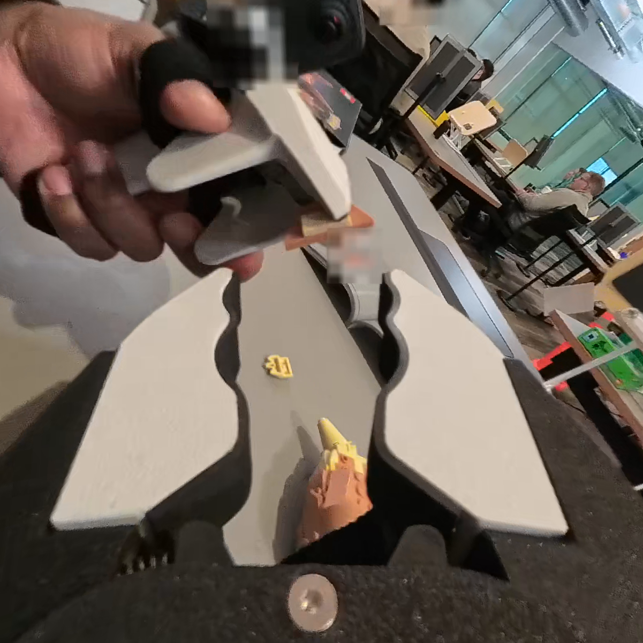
the surface at x=589, y=309 distance from lens: 152.2in
the surface at x=61, y=481 distance from lens: 2.6in
the surface at x=559, y=418 distance from lens: 3.2in
the surface at x=458, y=559 distance from lens: 2.7in
the surface at x=532, y=344 distance from lens: 149.9in
the surface at x=278, y=288 distance from lens: 14.9in
the surface at x=550, y=425 depth: 3.2in
